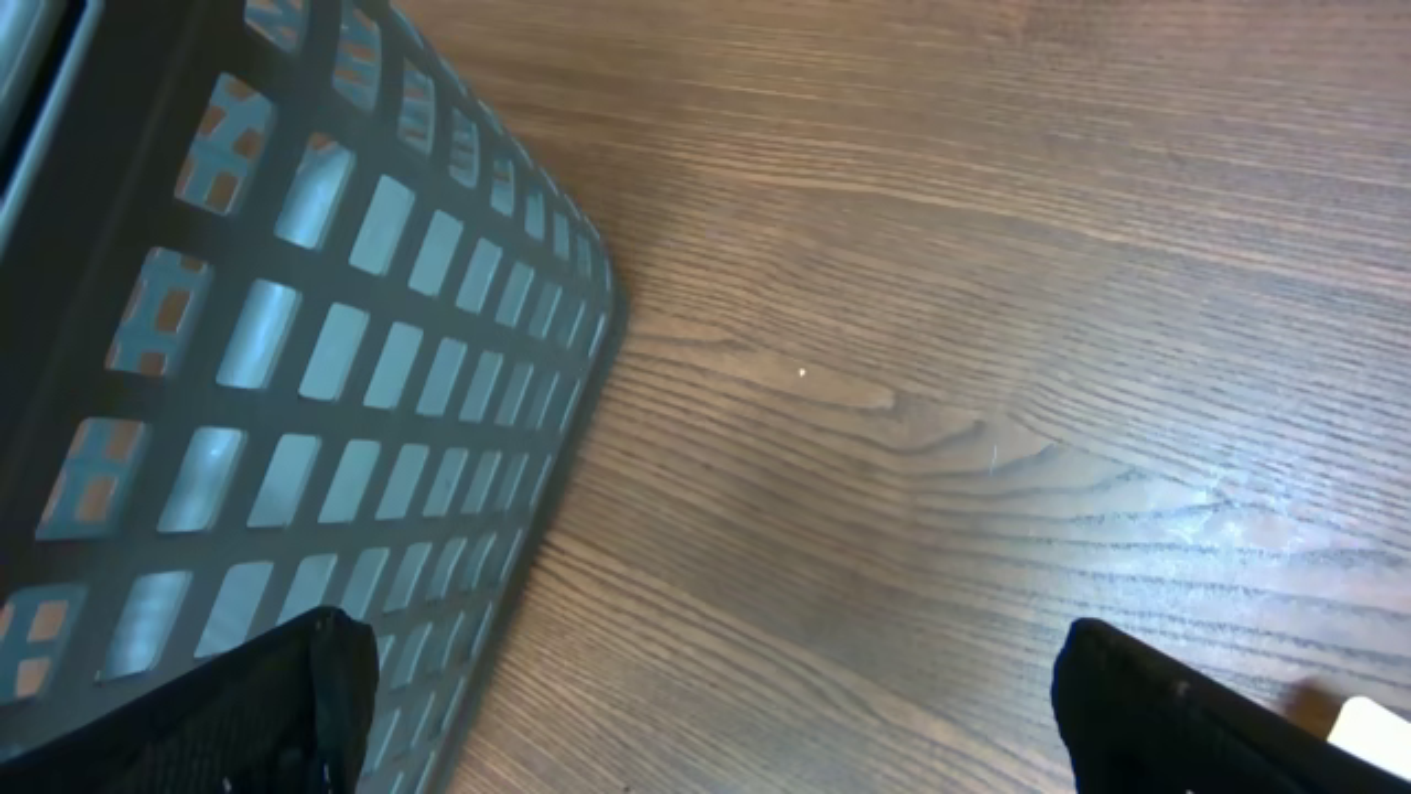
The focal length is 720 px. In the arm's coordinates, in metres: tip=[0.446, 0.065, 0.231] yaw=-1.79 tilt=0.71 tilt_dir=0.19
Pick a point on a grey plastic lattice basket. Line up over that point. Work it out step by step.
Grey plastic lattice basket: at (316, 312)
Where the gripper would land: (875, 568)
Gap right in the picture ≈ -0.116 m
Gap up in the picture ≈ 0.068 m
Picture right, in the arm's axes = (cos(yaw), sin(yaw)) = (cos(-1.79), sin(-1.79)) = (-0.217, -0.976)
Picture up, in the arm's axes = (-sin(yaw), cos(yaw)) = (0.976, -0.217)
Move = gap right × picture right + gap up × picture up = -0.116 × (-0.217, -0.976) + 0.068 × (0.976, -0.217) = (0.092, 0.098) m
New position = tip + move = (0.446, 0.065) + (0.092, 0.098) = (0.538, 0.163) m
Length of the move = √(0.092² + 0.098²) = 0.134 m
Lined up to begin with (within 0.02 m)? 0.134 ≥ 0.02, so no
